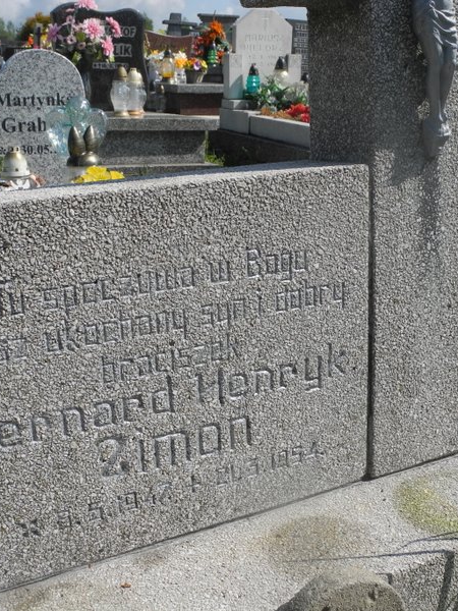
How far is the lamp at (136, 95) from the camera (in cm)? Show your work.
Edge pixels: (136, 68), (136, 117)
Actual span ~ 31.6 cm
Apparent span = 117 - 68 = 49 px
Focal length ~ 750 px
Distance from the camera = focal length * actual span / apparent span = 750 * 31.6 / 49 = 483.7 cm
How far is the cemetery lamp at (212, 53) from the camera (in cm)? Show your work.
Edge pixels: (211, 43), (212, 67)
Actual span ~ 22.9 cm
Apparent span = sqrt((212 - 211)**2 + (67 - 43)**2) = 24 px
Distance from the camera = focal length * actual span / apparent span = 750 * 22.9 / 24 = 715.6 cm
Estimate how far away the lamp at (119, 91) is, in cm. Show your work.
Edge pixels: (120, 65), (119, 116)
Actual span ~ 32.5 cm
Apparent span = sqrt((120 - 119)**2 + (116 - 65)**2) = 51 px
Distance from the camera = focal length * actual span / apparent span = 750 * 32.5 / 51 = 477.9 cm
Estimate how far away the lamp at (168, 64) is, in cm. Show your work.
Edge pixels: (167, 49), (167, 82)
Actual span ~ 25.9 cm
Apparent span = 82 - 49 = 33 px
Distance from the camera = focal length * actual span / apparent span = 750 * 25.9 / 33 = 588.6 cm
